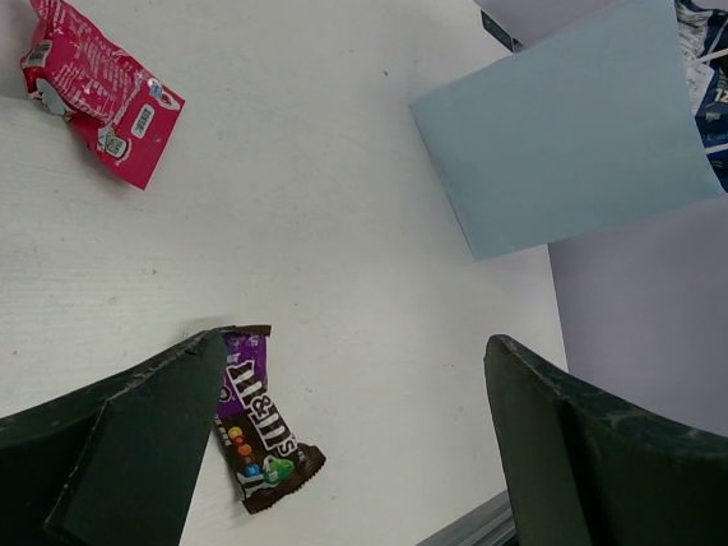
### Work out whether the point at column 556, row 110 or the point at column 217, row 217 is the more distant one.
the point at column 556, row 110

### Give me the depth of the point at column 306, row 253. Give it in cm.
42 cm

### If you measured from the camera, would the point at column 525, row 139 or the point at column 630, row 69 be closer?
the point at column 630, row 69

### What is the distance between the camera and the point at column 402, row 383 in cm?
48 cm

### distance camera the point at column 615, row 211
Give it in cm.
52 cm

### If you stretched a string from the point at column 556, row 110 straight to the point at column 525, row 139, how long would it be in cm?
4 cm

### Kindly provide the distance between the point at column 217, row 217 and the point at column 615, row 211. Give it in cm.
40 cm

